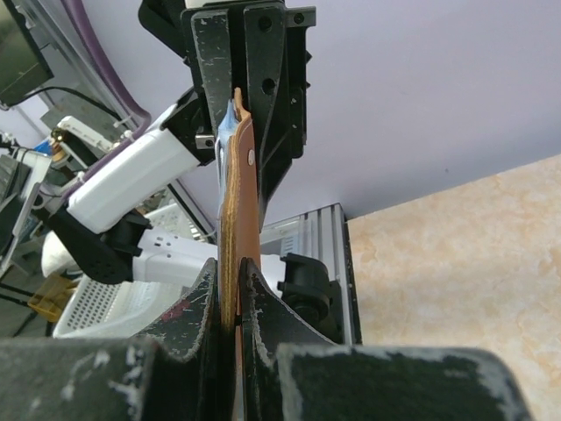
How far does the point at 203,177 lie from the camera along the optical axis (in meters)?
0.78

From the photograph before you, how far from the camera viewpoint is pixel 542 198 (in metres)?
0.60

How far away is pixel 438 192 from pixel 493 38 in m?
0.26

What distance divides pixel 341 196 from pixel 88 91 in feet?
1.74

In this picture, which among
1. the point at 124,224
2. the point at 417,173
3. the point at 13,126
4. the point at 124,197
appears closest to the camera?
the point at 124,197

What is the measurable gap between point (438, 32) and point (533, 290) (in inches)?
15.51

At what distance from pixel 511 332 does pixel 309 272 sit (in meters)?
0.25

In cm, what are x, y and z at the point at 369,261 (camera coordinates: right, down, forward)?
(15.0, 8.8, 66.3)

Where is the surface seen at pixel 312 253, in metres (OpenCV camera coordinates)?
(0.059, 0.083, 0.736)

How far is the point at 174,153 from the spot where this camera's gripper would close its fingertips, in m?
0.24

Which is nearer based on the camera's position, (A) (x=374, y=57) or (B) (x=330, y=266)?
(A) (x=374, y=57)

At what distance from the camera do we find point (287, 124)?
236mm

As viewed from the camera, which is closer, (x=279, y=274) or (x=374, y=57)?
(x=279, y=274)

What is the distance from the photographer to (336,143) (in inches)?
28.83

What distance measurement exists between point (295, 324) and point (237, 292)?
0.03 m

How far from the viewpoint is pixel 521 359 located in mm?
456

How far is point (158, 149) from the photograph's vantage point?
36.0cm

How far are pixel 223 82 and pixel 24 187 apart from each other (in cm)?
49.6

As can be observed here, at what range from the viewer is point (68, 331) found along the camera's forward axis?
735 millimetres

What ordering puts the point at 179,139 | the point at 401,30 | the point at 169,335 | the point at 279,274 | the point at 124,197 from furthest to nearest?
the point at 401,30 > the point at 279,274 > the point at 124,197 > the point at 179,139 > the point at 169,335

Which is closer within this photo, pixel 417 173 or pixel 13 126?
pixel 417 173

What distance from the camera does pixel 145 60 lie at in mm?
631

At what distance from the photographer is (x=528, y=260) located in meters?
0.54

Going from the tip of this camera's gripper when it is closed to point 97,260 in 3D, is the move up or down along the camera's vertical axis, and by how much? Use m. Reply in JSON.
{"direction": "down", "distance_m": 0.039}

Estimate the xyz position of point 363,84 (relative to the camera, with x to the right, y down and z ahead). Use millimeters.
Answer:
(139, -214, 660)

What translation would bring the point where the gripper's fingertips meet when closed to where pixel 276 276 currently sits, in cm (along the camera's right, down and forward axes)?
(1.2, 6.4, 34.1)

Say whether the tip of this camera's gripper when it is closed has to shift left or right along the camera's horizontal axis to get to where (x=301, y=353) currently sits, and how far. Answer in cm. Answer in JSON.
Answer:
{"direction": "right", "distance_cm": 2.0}
